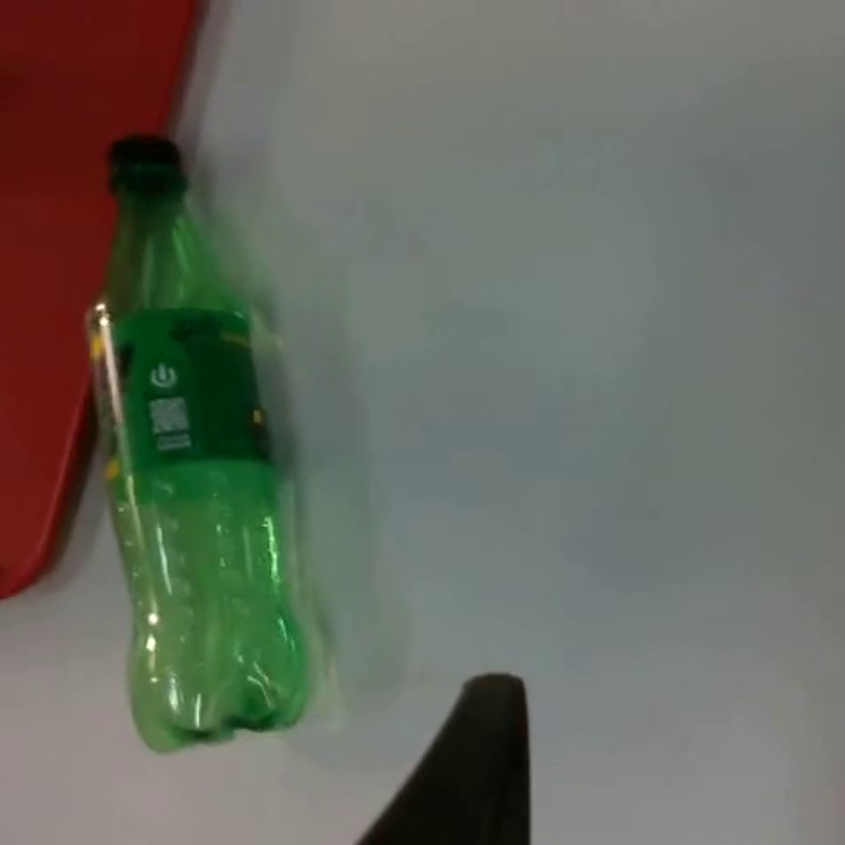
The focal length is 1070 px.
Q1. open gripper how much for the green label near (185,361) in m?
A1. My estimate is 0.050 metres.

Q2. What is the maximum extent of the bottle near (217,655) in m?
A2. It's 0.244 metres long.

